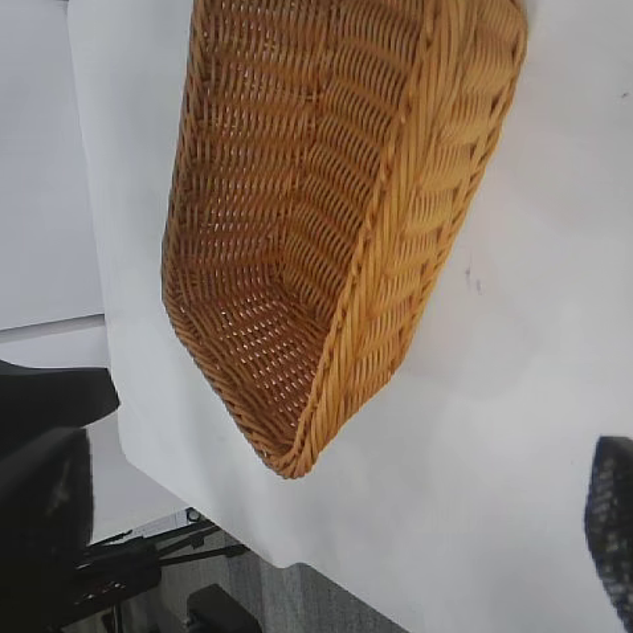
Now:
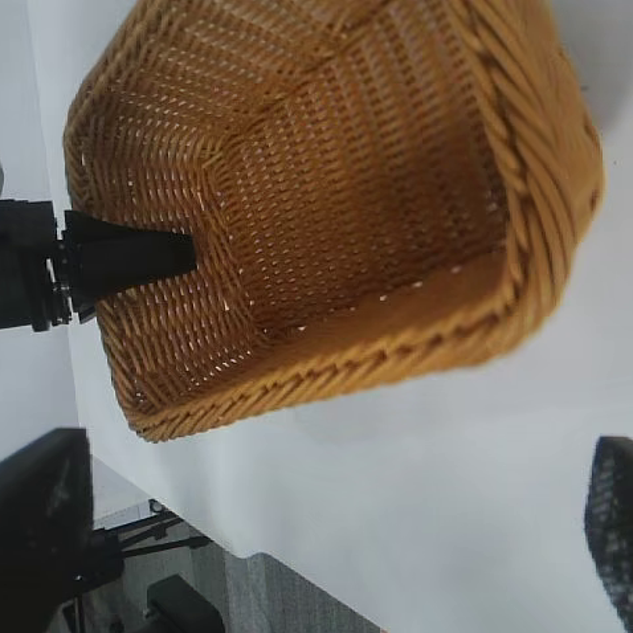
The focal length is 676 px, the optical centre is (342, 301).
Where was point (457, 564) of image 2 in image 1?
[499, 575]
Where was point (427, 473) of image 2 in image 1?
[466, 482]
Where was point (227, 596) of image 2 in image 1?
[263, 605]
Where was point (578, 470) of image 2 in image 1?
hidden
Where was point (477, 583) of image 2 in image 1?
[520, 594]
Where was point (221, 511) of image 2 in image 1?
[259, 520]
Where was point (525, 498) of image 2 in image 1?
[568, 508]
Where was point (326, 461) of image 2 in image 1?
[364, 470]
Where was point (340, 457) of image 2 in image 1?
[378, 466]
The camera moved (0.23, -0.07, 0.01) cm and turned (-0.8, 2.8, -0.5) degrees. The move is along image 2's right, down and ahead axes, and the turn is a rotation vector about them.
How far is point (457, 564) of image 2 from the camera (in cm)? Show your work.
Same point in image 1: (499, 575)
Lens distortion: small
Corrected for the turn = (499, 575) rotated by (0.8, -2.8, 0.5) degrees = (461, 563)
Disparity in x = 461 - 457 = 4 px, too small to triangulate
Estimated depth ≈ 37.5 cm
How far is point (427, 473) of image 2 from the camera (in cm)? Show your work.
Same point in image 1: (466, 482)
Lens distortion: small
Corrected for the turn = (466, 482) rotated by (0.8, -2.8, 0.5) degrees = (430, 471)
Disparity in x = 430 - 427 = 3 px, too small to triangulate
Estimated depth ≈ 38.1 cm
